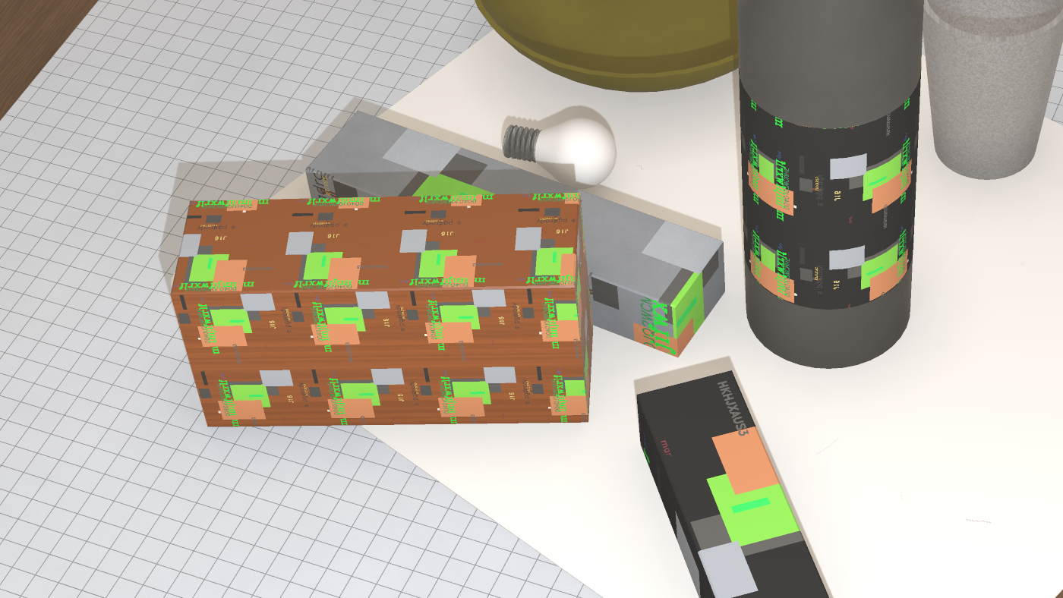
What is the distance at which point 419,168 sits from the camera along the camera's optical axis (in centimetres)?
117.4

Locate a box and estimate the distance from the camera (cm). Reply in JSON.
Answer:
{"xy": [387, 310], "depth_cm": 105.5}

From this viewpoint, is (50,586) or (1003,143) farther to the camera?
(1003,143)

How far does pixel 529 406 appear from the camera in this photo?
43.19 inches

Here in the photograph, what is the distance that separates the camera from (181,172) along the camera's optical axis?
4.065 feet

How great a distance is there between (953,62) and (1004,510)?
21.5cm

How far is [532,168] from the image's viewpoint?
4.000 ft

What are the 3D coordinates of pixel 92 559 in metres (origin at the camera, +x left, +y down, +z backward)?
(0.193, 0.114, -1.076)

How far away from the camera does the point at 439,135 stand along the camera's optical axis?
1.24 m

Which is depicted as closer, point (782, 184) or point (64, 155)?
point (782, 184)

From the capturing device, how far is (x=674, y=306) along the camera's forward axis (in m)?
1.10

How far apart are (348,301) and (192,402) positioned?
0.12 m

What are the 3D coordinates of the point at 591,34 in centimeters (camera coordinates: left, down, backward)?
(-3.1, -13.8, -127.7)

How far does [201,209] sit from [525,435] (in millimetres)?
176

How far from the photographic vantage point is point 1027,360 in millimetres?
1108

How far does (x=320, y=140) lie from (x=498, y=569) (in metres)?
0.29

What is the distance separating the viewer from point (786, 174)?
103.2 centimetres

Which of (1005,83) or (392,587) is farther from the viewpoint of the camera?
(1005,83)
